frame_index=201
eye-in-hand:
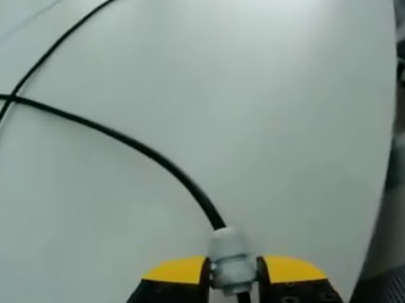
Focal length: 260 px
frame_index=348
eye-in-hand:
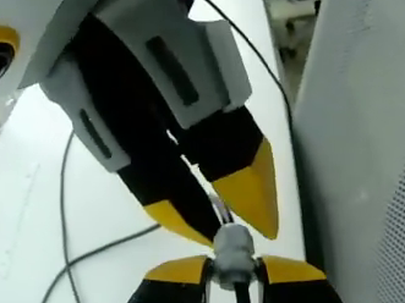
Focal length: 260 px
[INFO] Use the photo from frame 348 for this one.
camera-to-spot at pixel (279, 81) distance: 35 cm.
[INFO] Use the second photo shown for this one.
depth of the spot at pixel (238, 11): 53 cm.
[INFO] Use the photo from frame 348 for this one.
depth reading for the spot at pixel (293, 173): 26 cm.
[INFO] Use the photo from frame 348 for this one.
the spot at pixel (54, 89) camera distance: 11 cm.
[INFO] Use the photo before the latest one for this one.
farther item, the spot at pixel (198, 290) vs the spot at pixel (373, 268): The spot at pixel (373, 268).
